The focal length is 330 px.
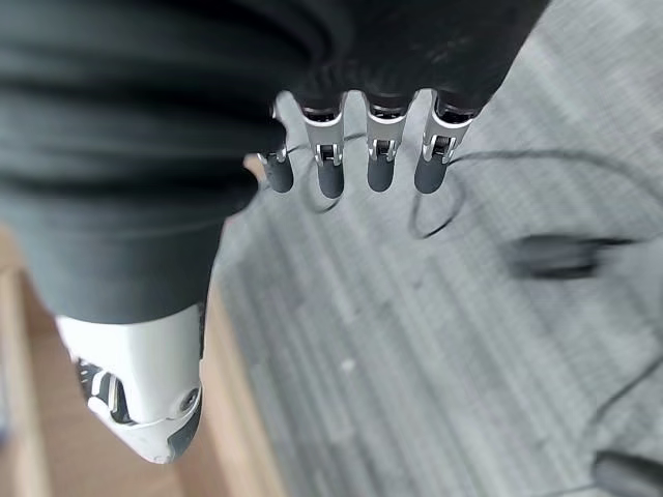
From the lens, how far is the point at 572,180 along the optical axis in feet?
1.695

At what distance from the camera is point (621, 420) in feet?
1.564

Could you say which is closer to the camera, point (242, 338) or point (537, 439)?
point (537, 439)

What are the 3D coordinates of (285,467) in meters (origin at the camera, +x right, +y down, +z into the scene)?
(-0.077, 0.527, 0.847)

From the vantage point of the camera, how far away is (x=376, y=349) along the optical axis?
0.700 m

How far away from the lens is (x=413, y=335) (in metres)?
0.656

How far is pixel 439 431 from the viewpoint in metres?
0.624

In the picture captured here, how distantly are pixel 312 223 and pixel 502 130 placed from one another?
42.9 centimetres

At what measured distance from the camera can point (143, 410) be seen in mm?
77

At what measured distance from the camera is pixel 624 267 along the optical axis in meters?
0.480

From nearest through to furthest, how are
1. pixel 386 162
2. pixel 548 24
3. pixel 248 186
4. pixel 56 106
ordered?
pixel 56 106
pixel 248 186
pixel 386 162
pixel 548 24

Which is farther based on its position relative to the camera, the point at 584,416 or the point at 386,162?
the point at 584,416

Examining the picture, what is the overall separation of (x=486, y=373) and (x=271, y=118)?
646 millimetres

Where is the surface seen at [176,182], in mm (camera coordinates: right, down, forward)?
(-23, -13, 54)

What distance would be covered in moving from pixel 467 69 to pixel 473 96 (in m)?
0.024

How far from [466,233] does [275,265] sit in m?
0.476

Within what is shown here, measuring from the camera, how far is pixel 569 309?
20.37 inches

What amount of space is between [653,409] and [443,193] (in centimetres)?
45.4

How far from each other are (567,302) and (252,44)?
63.3 centimetres

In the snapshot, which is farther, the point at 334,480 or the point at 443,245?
the point at 334,480

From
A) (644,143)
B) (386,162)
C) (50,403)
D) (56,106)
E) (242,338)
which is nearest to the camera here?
(56,106)

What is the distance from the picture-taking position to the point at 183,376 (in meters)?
0.078

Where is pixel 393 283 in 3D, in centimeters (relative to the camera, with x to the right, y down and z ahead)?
(16.3, 4.0, 68.1)
